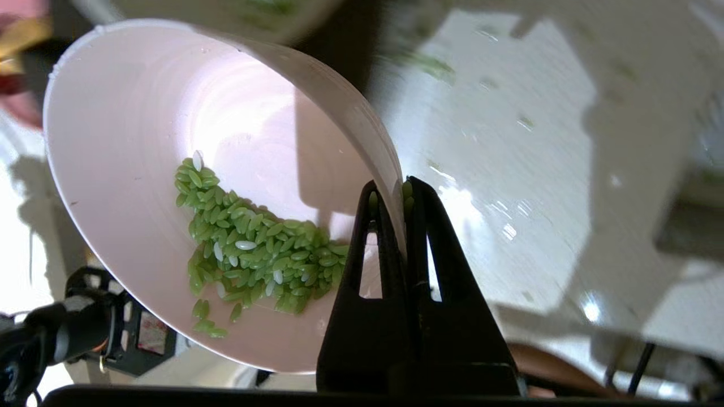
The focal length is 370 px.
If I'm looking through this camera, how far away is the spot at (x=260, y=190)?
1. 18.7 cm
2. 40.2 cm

1

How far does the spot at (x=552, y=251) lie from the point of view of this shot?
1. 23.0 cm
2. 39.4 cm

2

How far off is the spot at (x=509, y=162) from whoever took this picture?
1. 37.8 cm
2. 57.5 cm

1

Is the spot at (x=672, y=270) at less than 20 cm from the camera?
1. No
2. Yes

1

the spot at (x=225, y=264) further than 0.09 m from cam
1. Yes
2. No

1

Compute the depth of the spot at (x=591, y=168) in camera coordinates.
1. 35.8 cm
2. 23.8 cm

1

